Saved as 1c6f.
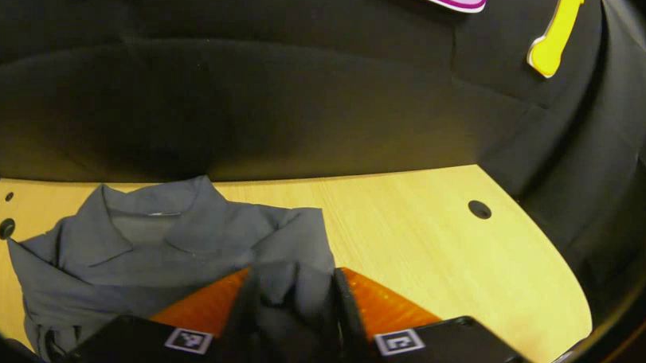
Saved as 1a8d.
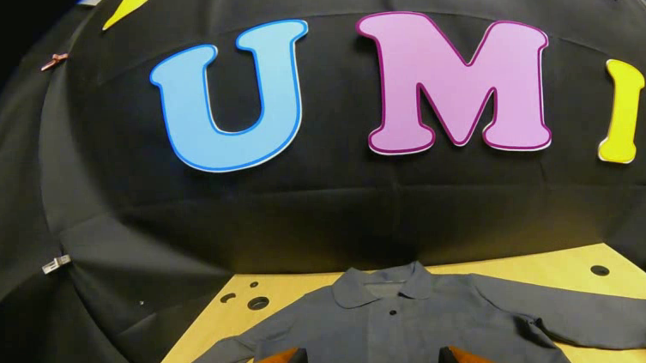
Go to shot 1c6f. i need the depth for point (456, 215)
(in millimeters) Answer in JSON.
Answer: {"value_mm": 378}
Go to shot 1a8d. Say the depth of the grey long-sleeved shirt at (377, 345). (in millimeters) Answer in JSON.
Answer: {"value_mm": 354}
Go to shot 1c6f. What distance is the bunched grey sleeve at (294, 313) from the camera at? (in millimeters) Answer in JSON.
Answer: {"value_mm": 209}
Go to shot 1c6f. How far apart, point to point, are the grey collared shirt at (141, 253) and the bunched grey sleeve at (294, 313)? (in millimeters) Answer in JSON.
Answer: {"value_mm": 192}
